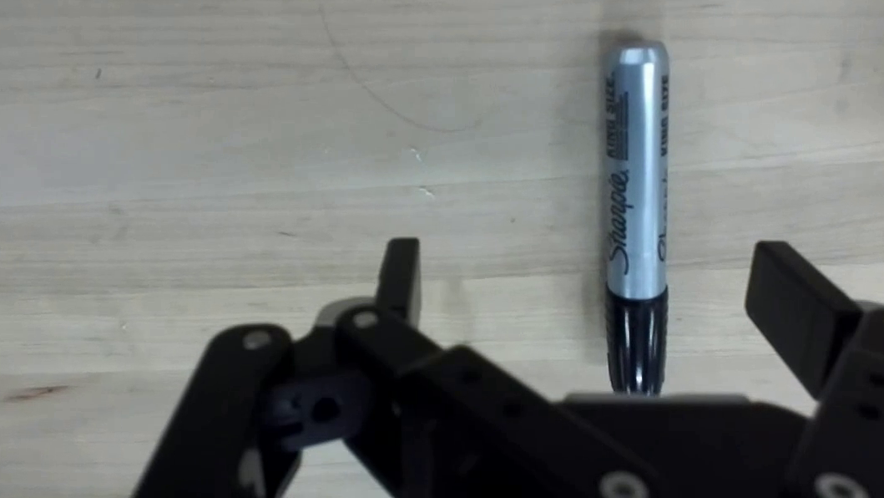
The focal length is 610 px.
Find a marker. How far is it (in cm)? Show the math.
Position in the image: (637, 62)
Opposite edges: (605, 218), (666, 218)
Size in the image = 666 - 605 = 61 px
Actual size ~ 2.1 cm
Depth = focal length * actual size / size in the image = 610 * 2.1 / 61 = 21.0 cm
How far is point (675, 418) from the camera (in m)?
0.093
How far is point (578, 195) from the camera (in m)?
0.234
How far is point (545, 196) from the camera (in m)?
0.235
